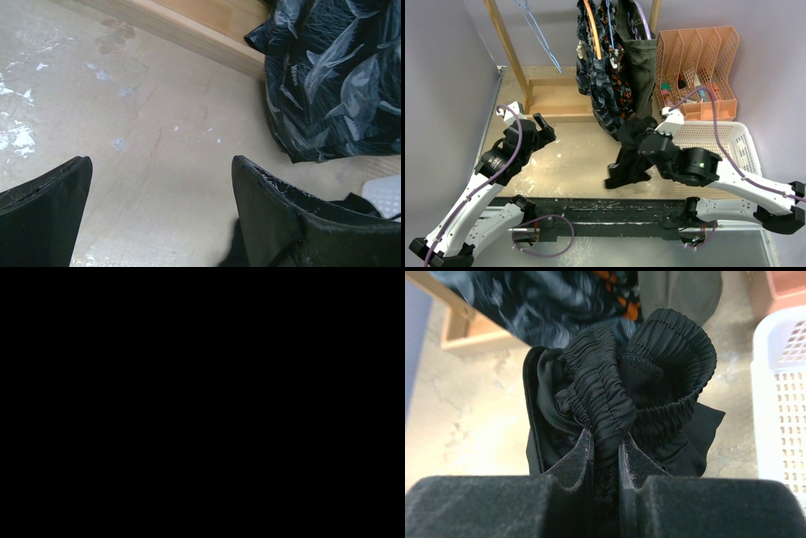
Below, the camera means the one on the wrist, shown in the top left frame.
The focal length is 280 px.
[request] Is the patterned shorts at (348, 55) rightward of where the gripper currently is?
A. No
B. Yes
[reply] B
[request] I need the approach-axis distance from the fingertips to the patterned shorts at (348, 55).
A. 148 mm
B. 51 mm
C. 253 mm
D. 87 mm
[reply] A
